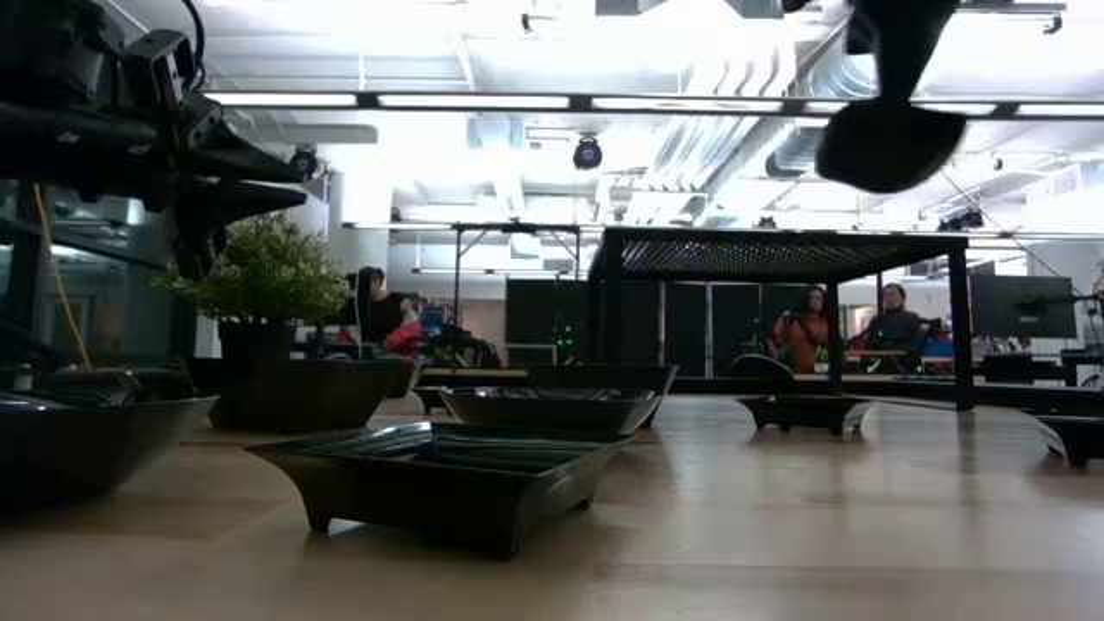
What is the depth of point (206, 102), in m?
0.45
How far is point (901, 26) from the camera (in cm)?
36.3
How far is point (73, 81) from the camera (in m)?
0.40
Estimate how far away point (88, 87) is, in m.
0.41
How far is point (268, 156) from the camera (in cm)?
42.1
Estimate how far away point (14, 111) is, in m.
0.38
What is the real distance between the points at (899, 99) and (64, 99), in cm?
58.5
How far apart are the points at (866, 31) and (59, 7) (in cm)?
55.8
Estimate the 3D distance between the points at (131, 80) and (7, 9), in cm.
14.0
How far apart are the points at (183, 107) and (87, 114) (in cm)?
6.6
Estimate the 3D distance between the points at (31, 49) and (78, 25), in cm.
3.5
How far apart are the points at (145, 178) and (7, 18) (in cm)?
13.9
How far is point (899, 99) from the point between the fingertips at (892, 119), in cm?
1.4
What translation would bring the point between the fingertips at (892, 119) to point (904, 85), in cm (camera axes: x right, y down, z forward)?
0.0, -1.8, -1.3
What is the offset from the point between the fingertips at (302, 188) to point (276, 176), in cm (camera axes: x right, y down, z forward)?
-1.0, -0.5, -2.0
